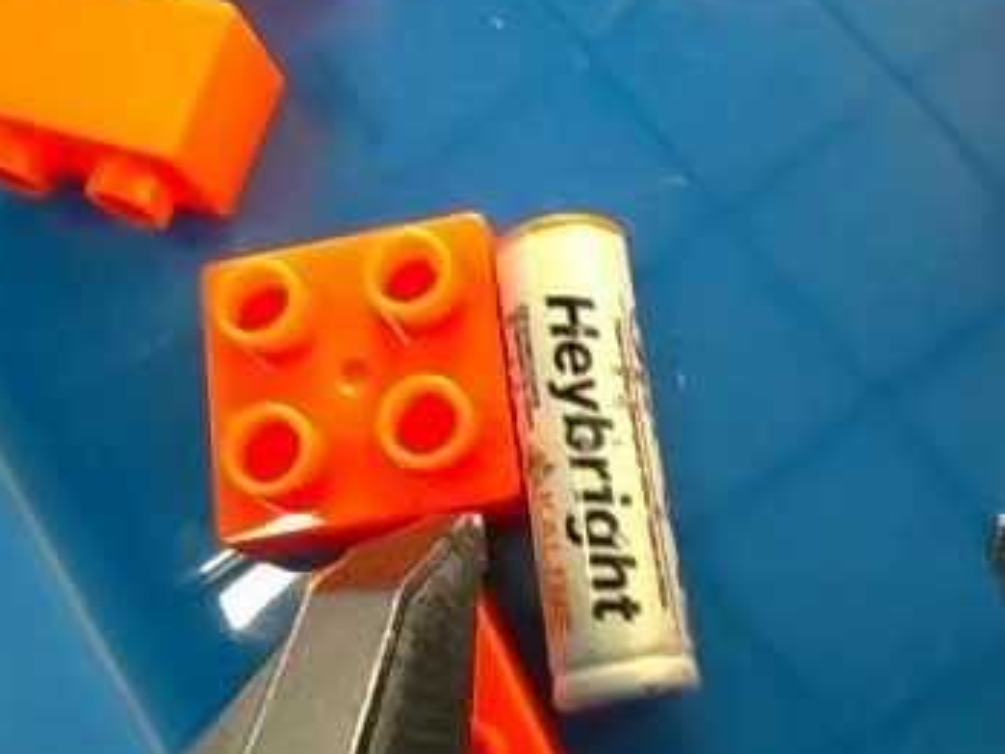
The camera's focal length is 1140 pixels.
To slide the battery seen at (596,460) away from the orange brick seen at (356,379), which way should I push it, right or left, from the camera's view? right
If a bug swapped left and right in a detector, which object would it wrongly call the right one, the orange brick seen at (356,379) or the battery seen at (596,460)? the orange brick
